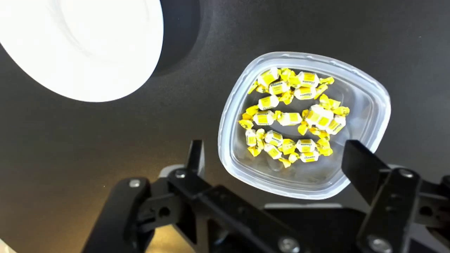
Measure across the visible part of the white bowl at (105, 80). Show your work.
True size ~ 15.5 cm
Opposite edges: (6, 51), (161, 51)
Size in pixels = 161 - 6 = 155 px
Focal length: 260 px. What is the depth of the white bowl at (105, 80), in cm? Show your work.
Depth = focal length * true size / size in pixels = 260 * 15.5 / 155 = 26.0 cm
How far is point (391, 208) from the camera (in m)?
0.086
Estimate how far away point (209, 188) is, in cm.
9.9
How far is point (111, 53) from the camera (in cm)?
31.2
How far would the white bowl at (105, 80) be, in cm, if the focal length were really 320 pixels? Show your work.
Depth = focal length * true size / size in pixels = 320 * 15.5 / 155 = 32.0 cm
